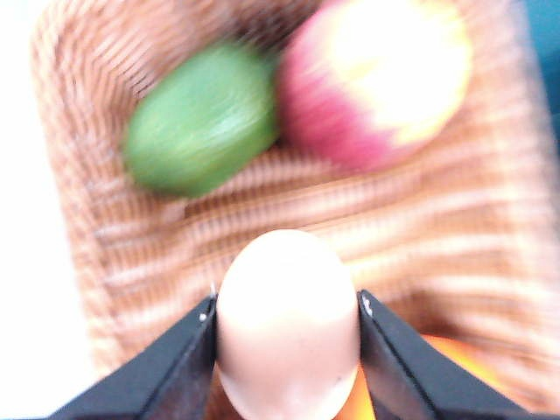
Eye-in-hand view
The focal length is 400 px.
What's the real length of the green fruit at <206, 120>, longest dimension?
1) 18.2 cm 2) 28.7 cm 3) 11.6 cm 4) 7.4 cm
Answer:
4)
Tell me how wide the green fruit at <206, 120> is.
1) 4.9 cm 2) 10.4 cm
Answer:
1)
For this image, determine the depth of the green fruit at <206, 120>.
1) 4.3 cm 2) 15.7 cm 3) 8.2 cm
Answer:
2)
